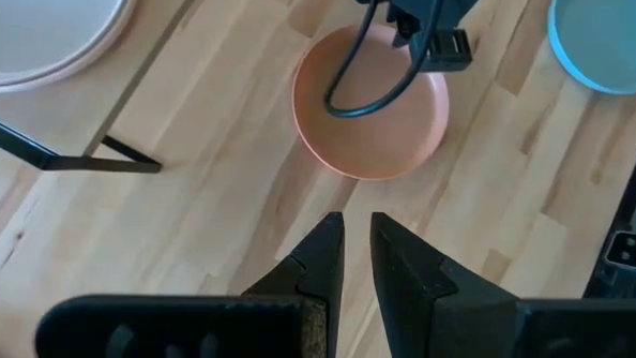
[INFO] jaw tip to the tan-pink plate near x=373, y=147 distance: 31.6 centimetres.
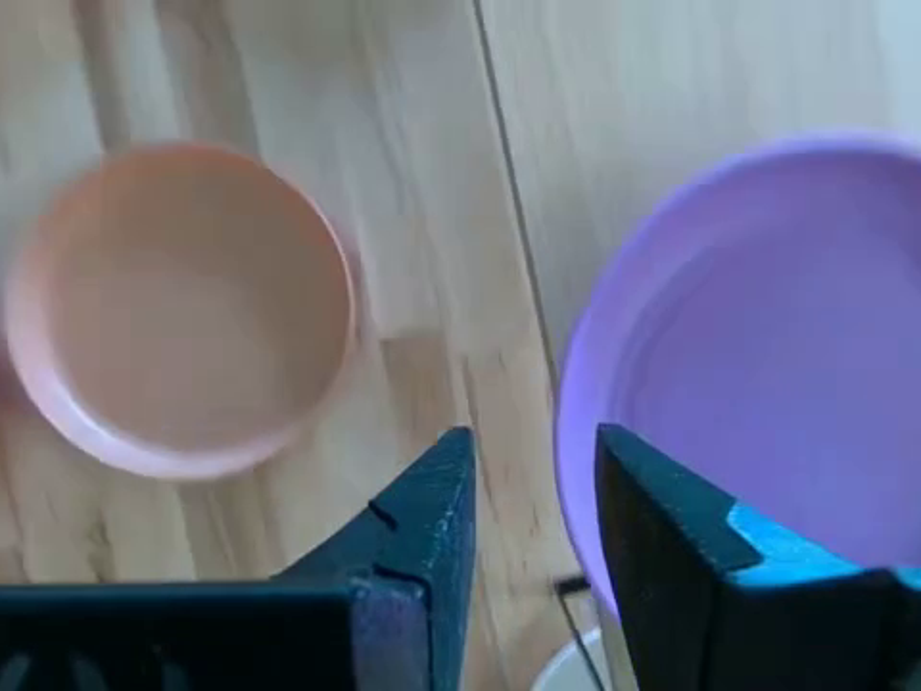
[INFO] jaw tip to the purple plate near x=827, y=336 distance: 17.3 centimetres.
